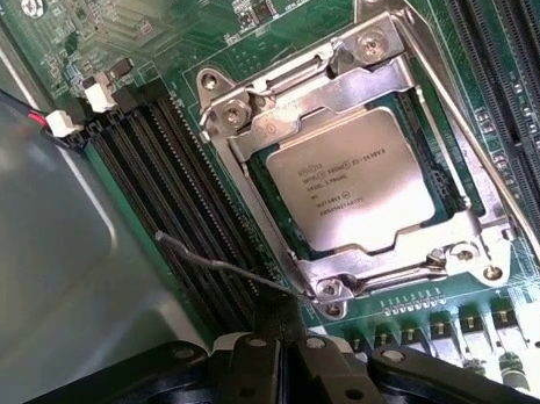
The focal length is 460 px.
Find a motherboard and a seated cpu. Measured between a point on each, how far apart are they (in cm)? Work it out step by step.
Motherboard: pixel (162, 7), depth ≈ 14.7 cm
Seated cpu: pixel (364, 187), depth ≈ 14.1 cm
Difference in the image plane ≈ 8.6 cm
Depth difference = 14.7 - 14.1 = 0.6 cm
Distance = √(difference in the image plane² + depth difference²) = √(8.6² + 0.6²) = 8.6 cm
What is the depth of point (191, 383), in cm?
10.1
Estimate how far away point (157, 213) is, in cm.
17.8
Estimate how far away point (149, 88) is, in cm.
15.0
